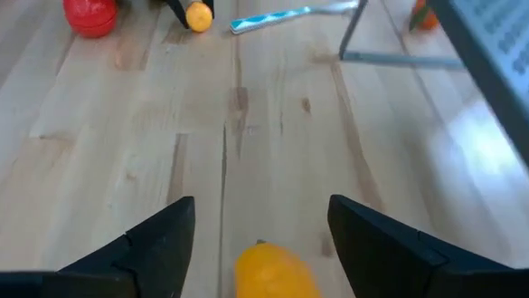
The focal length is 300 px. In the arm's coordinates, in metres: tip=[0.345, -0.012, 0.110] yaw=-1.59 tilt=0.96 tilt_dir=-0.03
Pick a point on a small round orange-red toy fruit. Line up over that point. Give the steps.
Small round orange-red toy fruit: pixel (84, 21)
Spot straight below the gripper: (256, 267)
Error right in the image ~ -0.178 m
Error up in the image ~ 0.254 m
Image right, in the arm's axes = (cos(yaw), sin(yaw)) = (cos(-1.59), sin(-1.59)) = (-0.019, -1.000)
Image up, in the arm's axes = (-sin(yaw), cos(yaw)) = (1.000, -0.019)
Move = error right * image right + error up * image up = -0.178 * (-0.019, -1.000) + 0.254 * (1.000, -0.019) = (0.257, 0.173) m
New position = tip + move = (0.345, -0.012) + (0.257, 0.173) = (0.602, 0.161) m
Distance to move = sqrt(0.257**2 + 0.173**2) = 0.310 m
Lined up to begin with (within 0.02 m)? 0.310 >= 0.02, so no
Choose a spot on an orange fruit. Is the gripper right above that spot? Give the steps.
Orange fruit: pixel (203, 24)
Spot straight below the gripper: (256, 267)
Error right in the image ~ -0.054 m
Error up in the image ~ 0.278 m
Image right, in the arm's axes = (cos(yaw), sin(yaw)) = (cos(-1.59), sin(-1.59)) = (-0.019, -1.000)
Image up, in the arm's axes = (-sin(yaw), cos(yaw)) = (1.000, -0.019)
Move = error right * image right + error up * image up = -0.054 * (-0.019, -1.000) + 0.278 * (1.000, -0.019) = (0.279, 0.049) m
New position = tip + move = (0.345, -0.012) + (0.279, 0.049) = (0.624, 0.037) m
Distance to move = sqrt(0.279**2 + 0.049**2) = 0.283 m
Lined up (within 0.02 m)? 0.283 >= 0.02, so no
